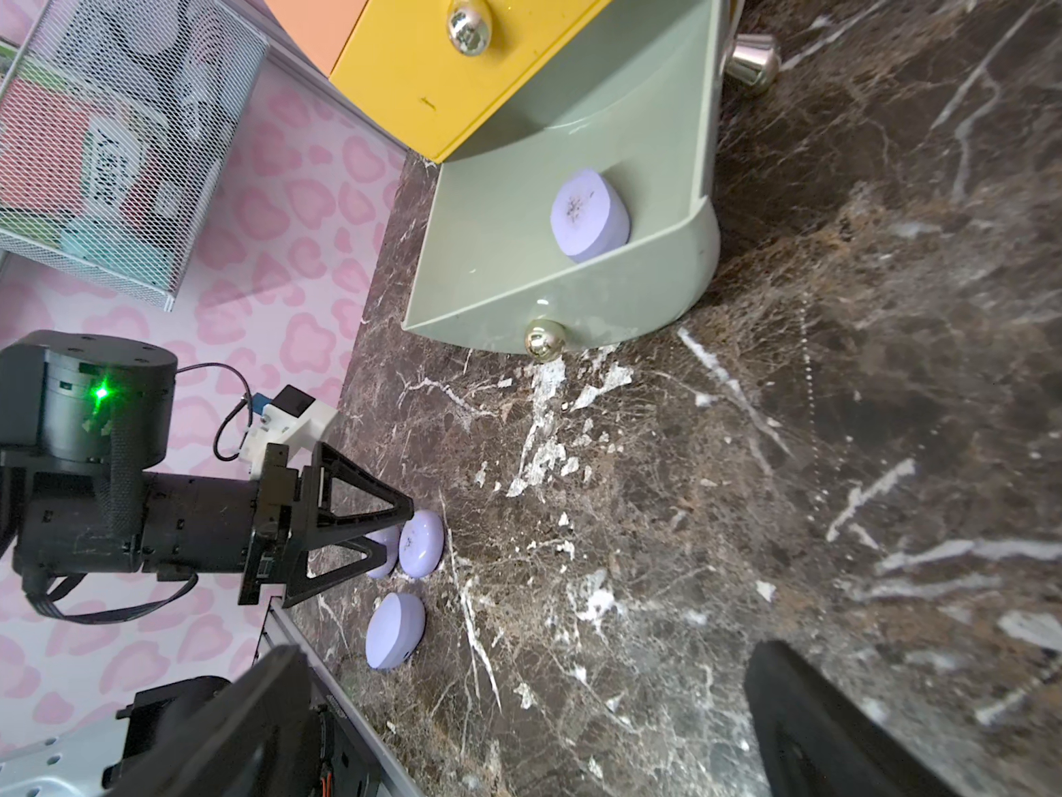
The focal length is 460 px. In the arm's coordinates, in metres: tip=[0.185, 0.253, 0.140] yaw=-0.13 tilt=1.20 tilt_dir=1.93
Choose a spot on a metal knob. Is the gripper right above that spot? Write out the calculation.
Metal knob: pixel (464, 32)
Going straight down, the gripper lands at: (793, 678)
Error right in the image ≈ -0.021 m
Error up in the image ≈ 0.249 m
Image right, in the arm's axes = (cos(yaw), sin(yaw)) = (cos(-0.13), sin(-0.13)) = (0.992, -0.130)
Image up, in the arm's axes = (-sin(yaw), cos(yaw)) = (0.130, 0.992)
Move = error right * image right + error up * image up = -0.021 * (0.992, -0.130) + 0.249 * (0.130, 0.992) = (0.012, 0.250) m
New position = tip + move = (0.185, 0.253) + (0.012, 0.250) = (0.197, 0.503) m
Length of the move = sqrt(0.012^2 + 0.250^2) = 0.250 m
Lined up (within 0.02 m)? 0.250 >= 0.02, so no
